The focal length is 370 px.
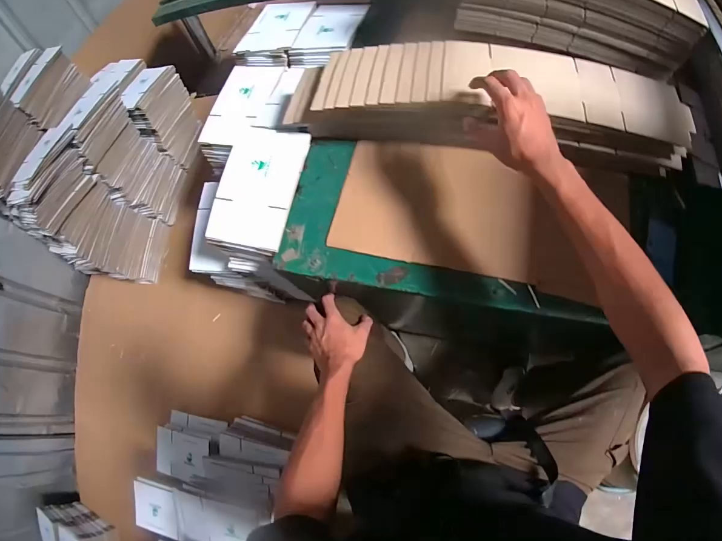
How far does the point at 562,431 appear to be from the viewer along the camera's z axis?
0.536 meters

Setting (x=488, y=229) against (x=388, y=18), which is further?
(x=388, y=18)

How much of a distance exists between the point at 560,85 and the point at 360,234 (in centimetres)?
40.4

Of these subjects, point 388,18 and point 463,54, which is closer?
point 463,54

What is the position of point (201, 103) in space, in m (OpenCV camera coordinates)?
(-0.755, -0.744, 1.461)

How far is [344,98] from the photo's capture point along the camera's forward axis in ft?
1.782

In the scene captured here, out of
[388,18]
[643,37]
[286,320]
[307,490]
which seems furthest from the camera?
[286,320]

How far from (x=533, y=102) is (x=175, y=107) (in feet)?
4.784

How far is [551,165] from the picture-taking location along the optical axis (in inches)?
14.07

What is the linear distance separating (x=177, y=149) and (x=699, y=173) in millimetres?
1648

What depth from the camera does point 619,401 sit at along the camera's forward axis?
533mm

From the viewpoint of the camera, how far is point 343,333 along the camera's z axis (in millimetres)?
633

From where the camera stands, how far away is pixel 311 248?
609 millimetres

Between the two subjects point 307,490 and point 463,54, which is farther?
point 463,54

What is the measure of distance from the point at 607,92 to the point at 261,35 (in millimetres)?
811

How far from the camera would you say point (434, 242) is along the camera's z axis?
1.892 feet

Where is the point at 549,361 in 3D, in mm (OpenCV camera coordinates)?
(589, 294, 1042)

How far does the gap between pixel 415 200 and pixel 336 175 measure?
152 millimetres

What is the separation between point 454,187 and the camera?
591mm

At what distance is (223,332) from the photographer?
115.5 centimetres

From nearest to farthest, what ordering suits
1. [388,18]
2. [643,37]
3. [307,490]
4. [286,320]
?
[307,490], [643,37], [388,18], [286,320]

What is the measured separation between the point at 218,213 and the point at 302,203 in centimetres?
15.6

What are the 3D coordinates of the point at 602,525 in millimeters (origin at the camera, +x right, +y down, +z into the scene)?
(411, 474, 448)
